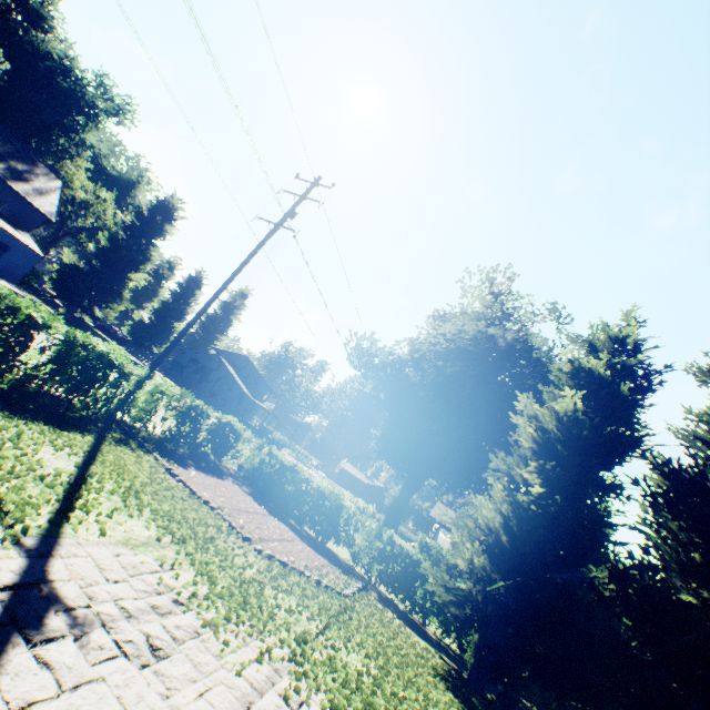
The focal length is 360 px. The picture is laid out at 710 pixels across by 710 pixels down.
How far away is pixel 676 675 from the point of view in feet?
28.2

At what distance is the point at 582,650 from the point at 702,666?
3.04 metres

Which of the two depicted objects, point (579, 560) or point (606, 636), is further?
point (579, 560)

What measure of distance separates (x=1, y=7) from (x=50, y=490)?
2367 inches

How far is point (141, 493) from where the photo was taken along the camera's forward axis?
701 centimetres

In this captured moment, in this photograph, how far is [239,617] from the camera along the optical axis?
205 inches

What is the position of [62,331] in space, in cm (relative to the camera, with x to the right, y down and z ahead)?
(-684, -56, 831)

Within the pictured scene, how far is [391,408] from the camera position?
2780cm

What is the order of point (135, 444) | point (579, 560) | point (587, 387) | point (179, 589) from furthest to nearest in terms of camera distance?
point (587, 387), point (135, 444), point (579, 560), point (179, 589)

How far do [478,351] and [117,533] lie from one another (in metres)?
24.7

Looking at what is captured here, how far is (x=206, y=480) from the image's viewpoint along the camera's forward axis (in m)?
11.4

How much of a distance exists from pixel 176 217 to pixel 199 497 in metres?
36.1

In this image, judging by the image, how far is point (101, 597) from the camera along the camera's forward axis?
3.88 m

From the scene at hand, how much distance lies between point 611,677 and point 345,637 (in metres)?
6.80

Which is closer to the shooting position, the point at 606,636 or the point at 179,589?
the point at 179,589

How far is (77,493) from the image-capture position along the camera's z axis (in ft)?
18.3

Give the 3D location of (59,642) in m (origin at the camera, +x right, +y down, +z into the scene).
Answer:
(-2.57, 2.50, 3.08)

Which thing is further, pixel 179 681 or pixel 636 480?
pixel 636 480

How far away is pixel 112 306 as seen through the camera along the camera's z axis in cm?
3538

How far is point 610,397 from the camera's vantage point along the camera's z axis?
10.5 m

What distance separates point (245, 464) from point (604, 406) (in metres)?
13.3

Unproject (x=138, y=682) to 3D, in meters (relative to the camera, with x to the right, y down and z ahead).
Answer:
(-1.96, 2.96, 3.21)

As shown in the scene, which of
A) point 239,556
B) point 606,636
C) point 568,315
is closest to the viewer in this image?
point 239,556
